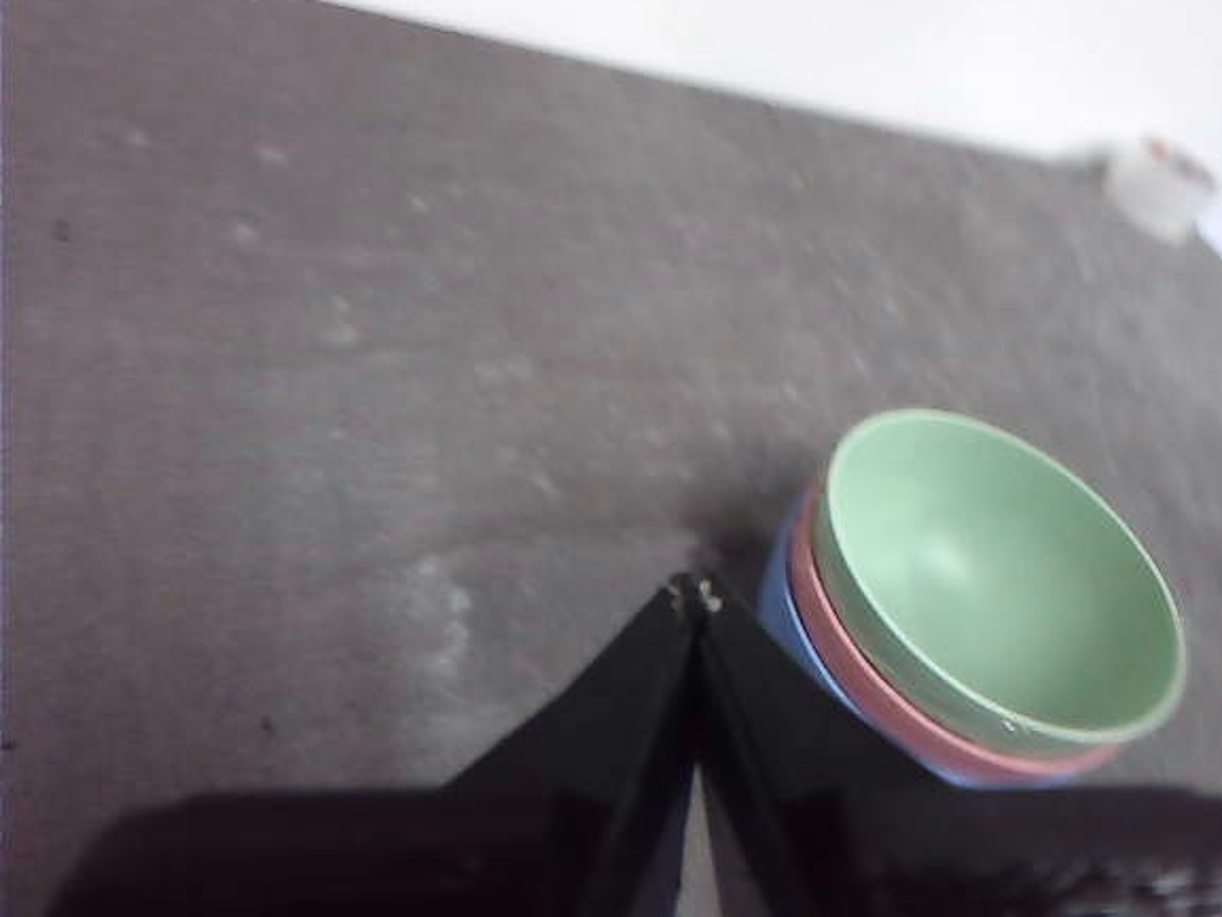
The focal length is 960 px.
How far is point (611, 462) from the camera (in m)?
0.476
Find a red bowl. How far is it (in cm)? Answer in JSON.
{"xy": [962, 759], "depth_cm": 32.5}
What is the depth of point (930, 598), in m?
0.460
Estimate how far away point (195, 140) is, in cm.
51.7
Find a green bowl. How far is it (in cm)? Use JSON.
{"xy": [985, 579], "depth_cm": 45.0}
